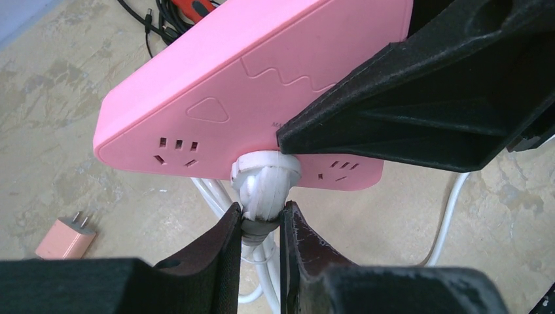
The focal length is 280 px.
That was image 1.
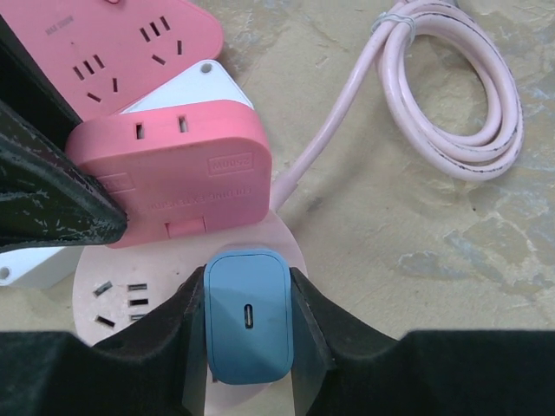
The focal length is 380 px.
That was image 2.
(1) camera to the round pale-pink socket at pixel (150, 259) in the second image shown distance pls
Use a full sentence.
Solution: The round pale-pink socket at pixel (150, 259) in the second image shown appears at a camera distance of 6.1 inches.
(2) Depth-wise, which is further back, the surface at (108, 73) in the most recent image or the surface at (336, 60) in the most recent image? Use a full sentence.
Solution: Comparing the surface at (108, 73) in the most recent image with the surface at (336, 60) in the most recent image, the object at greater depth is the surface at (336, 60) in the most recent image.
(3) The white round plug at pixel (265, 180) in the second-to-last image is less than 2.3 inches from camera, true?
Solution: no
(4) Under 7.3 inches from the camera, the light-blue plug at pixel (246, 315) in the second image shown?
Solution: yes
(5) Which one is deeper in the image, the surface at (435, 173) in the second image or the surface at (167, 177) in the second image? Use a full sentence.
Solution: Checking the surface at (167, 177) in the second image against the surface at (435, 173) in the second image, the farther from the camera turns out to be the surface at (435, 173) in the second image.
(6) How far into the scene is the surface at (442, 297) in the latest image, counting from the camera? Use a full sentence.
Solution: The surface at (442, 297) in the latest image appears at a camera distance of 7.4 inches.
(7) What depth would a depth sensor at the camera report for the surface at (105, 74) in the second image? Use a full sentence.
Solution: The picture puts the surface at (105, 74) in the second image at a depth of 8.0 inches.
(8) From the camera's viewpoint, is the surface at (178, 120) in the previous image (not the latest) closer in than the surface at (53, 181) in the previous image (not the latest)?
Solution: yes
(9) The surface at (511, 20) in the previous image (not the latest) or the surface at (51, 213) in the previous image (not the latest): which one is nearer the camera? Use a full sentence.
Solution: In the depth comparison of the surface at (511, 20) in the previous image (not the latest) and the surface at (51, 213) in the previous image (not the latest), the closer one is the surface at (511, 20) in the previous image (not the latest).
